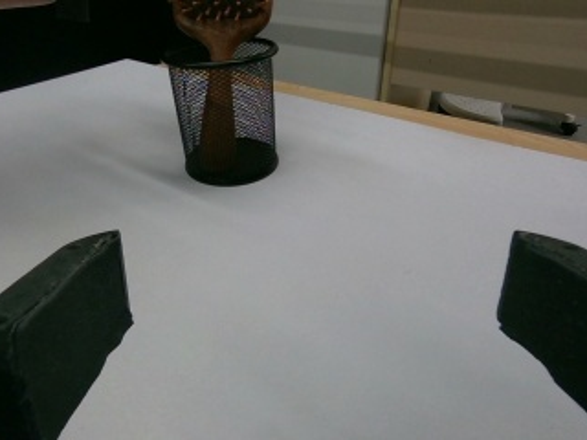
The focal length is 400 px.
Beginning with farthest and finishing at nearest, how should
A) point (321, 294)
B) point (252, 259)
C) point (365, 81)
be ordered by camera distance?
point (365, 81), point (252, 259), point (321, 294)

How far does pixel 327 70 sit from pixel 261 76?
4.517 feet

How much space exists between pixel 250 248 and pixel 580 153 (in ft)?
1.185

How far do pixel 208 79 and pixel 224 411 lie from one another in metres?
0.215

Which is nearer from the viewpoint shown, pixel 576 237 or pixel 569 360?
pixel 569 360

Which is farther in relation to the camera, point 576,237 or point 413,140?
point 413,140

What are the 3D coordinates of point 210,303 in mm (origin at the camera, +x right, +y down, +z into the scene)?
(-47, 47, 224)

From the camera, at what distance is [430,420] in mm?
171

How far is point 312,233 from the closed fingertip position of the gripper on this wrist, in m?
0.164

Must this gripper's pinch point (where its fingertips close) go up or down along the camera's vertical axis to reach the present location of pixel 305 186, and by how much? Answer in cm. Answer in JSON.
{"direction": "up", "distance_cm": 3.4}

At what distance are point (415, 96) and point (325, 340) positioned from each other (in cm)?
177.4

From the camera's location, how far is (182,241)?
0.269 m

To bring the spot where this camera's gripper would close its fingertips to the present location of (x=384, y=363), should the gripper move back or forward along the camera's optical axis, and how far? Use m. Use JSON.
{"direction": "forward", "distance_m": 0.081}

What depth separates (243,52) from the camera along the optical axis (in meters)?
0.333

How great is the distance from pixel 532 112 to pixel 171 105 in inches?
75.28

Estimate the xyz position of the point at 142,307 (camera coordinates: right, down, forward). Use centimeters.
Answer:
(-8.6, 4.9, 22.1)

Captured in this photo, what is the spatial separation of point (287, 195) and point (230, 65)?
0.345 feet

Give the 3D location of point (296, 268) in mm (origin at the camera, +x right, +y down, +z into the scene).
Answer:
(1, 30, 248)

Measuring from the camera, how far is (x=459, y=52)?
51.94 inches

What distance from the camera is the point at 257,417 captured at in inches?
6.74

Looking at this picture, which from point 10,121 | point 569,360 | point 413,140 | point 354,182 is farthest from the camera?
point 10,121

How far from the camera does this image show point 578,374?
0.256 ft

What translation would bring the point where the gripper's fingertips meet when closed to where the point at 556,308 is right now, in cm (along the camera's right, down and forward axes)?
(4.9, 1.1, -3.1)

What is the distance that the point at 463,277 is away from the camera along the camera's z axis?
0.796 ft

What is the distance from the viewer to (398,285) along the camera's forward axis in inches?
9.31

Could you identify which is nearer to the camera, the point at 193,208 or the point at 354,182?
the point at 193,208

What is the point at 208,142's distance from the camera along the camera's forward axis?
309 millimetres
